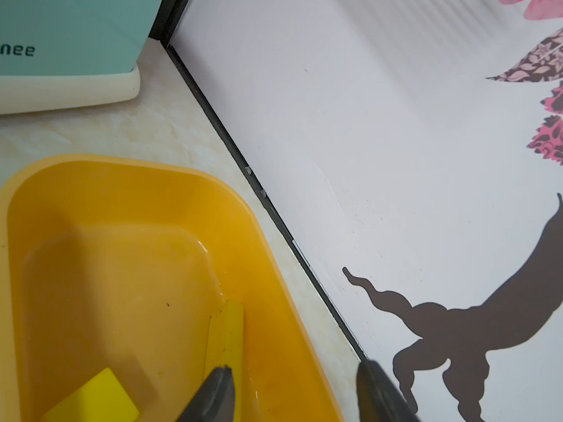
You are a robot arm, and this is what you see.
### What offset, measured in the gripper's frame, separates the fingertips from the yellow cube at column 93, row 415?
9.9 centimetres to the left, 5.8 centimetres down, 2.3 centimetres forward

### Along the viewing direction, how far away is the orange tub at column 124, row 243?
~23.0 centimetres

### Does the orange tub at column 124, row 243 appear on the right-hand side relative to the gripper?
no

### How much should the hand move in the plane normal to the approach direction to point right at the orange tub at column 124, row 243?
13.6 centimetres to the left, 3.4 centimetres down

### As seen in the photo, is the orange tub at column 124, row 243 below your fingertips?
no

